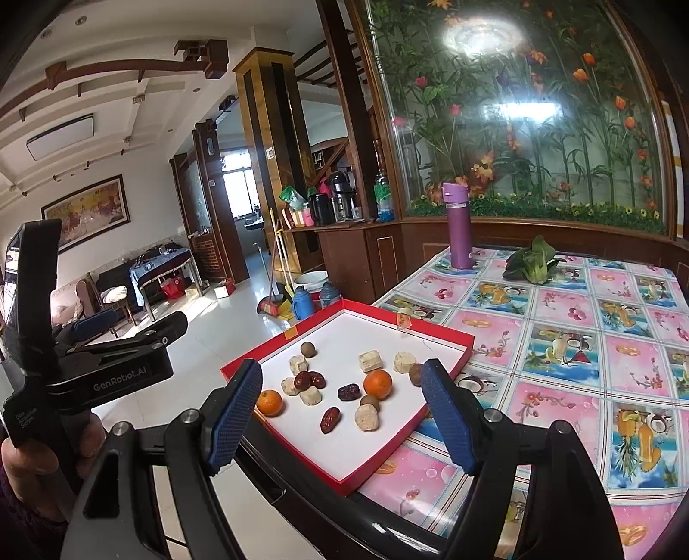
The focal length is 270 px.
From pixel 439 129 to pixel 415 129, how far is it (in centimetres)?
16.0

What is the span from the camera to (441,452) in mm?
210

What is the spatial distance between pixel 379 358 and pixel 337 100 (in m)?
4.955

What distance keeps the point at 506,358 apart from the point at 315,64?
13.443 feet

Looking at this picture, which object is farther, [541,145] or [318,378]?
[541,145]

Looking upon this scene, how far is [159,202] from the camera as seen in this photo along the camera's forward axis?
3.854 metres

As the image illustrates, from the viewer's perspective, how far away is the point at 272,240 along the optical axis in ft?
7.727

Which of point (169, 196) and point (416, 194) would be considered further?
point (169, 196)

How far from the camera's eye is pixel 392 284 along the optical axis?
1.778 meters

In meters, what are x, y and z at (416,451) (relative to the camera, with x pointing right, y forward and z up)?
(0.074, 0.219, -0.157)

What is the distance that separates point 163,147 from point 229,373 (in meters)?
5.401

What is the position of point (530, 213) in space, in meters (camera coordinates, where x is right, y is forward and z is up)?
(1.025, 1.128, 0.423)

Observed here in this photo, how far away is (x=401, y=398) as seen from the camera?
0.936 feet

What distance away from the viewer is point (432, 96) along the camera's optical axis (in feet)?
3.848

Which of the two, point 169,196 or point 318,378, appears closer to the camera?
point 318,378

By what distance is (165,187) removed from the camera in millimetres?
3887

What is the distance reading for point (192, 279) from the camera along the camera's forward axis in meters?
3.575
